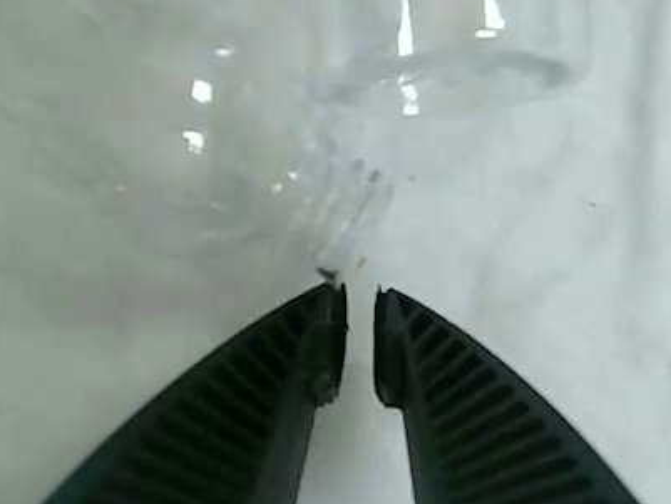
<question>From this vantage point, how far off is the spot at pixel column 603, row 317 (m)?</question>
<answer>0.138 m.</answer>
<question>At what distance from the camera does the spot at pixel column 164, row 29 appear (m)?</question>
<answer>Close to 0.146 m.</answer>
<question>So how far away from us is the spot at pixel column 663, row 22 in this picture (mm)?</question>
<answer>Somewhere near 137 mm.</answer>
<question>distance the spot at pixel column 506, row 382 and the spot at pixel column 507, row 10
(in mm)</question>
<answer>The distance is about 72 mm.</answer>
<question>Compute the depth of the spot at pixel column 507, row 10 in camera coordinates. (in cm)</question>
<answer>It's roughly 13.9 cm from the lens.</answer>
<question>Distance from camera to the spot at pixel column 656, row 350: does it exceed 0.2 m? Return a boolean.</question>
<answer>false</answer>
